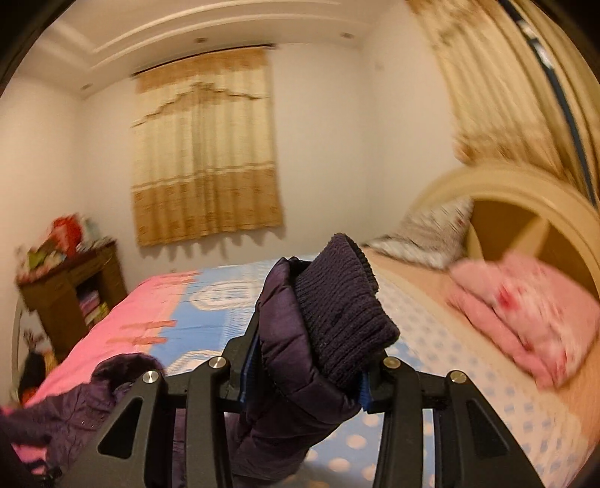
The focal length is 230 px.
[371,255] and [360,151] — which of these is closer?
[371,255]

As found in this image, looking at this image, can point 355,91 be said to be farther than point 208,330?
Yes

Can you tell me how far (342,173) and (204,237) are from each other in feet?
4.851

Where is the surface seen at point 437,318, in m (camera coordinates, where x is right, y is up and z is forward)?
(0.453, -0.201, 0.679)

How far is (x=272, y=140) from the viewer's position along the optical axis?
6.566 ft

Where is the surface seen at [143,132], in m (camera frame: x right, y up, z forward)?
(-1.603, 1.271, 1.693)

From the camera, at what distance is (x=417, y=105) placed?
4.463ft

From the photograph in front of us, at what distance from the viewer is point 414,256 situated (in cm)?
118.0

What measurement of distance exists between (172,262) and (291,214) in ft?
4.286

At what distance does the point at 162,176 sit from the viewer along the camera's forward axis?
1.859 metres

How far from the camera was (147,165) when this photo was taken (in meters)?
1.794

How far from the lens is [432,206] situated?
1385 mm

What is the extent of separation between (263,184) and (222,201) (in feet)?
1.330

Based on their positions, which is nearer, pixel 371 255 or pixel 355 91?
pixel 371 255

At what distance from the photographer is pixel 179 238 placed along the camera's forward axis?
204.8cm

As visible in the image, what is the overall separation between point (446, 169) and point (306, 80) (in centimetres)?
164.7

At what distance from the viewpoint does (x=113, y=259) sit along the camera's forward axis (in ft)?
6.118

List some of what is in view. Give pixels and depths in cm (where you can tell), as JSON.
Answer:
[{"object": "curved headboard", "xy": [525, 209]}, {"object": "folded pink blanket", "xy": [525, 319]}, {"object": "ribbed cuff", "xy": [344, 307], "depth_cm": 8.2}]
